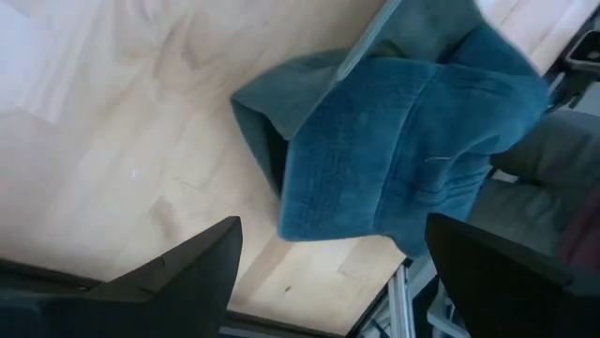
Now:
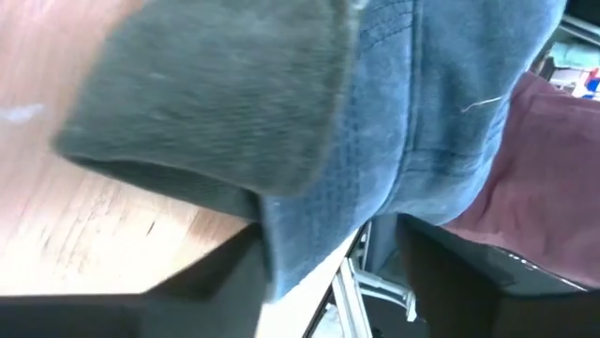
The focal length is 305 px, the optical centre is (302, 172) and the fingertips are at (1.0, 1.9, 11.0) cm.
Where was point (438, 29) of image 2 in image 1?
[424, 113]
